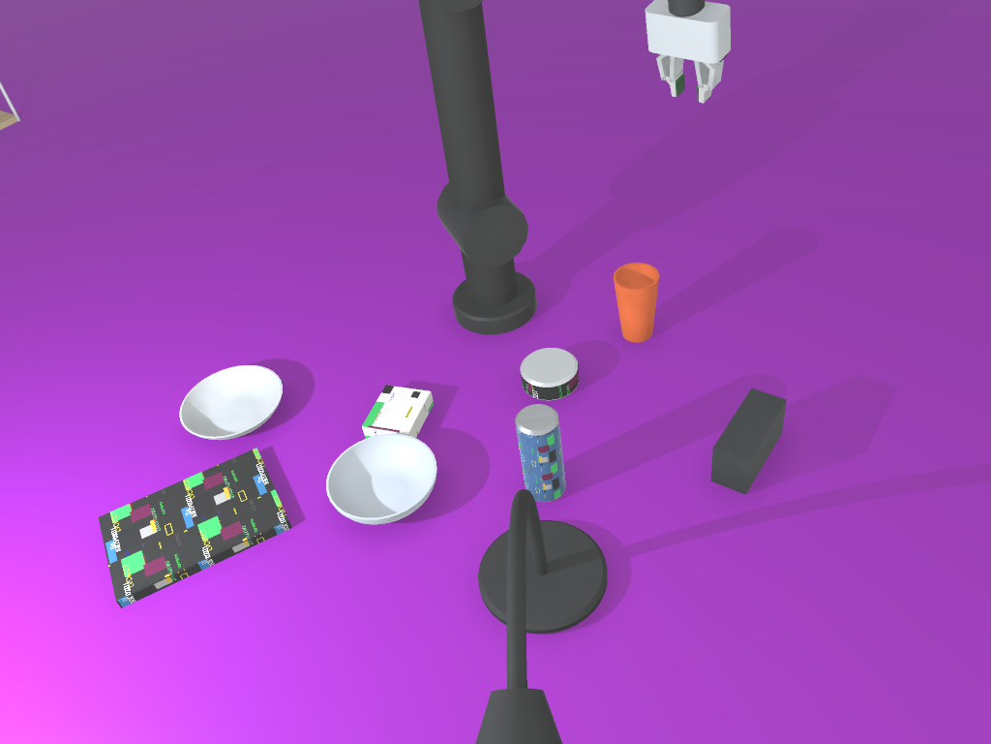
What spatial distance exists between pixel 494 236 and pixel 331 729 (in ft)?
2.297

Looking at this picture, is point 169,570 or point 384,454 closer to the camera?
point 169,570

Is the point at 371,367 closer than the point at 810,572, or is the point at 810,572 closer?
the point at 810,572

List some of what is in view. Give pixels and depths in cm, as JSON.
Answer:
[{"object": "can", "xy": [541, 451], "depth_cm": 105.3}]

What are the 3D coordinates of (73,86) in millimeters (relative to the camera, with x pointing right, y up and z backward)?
(-1180, 796, -2413)

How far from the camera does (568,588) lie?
1.002 meters

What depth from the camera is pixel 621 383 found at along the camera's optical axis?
126.8 centimetres

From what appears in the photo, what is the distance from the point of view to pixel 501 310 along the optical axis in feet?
4.504

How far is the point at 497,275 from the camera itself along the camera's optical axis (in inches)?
52.83

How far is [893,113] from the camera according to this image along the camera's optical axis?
1.742 meters

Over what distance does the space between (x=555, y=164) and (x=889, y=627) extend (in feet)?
3.690

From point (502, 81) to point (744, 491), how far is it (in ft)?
4.405

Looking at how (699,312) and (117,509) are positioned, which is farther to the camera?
(699,312)

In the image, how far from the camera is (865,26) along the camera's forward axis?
2.059m

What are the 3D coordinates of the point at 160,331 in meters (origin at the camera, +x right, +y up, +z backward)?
(-0.584, 0.070, -1.505)

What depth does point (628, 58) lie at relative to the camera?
2.092 m

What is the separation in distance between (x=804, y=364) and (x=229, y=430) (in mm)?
851

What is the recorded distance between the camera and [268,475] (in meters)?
1.198
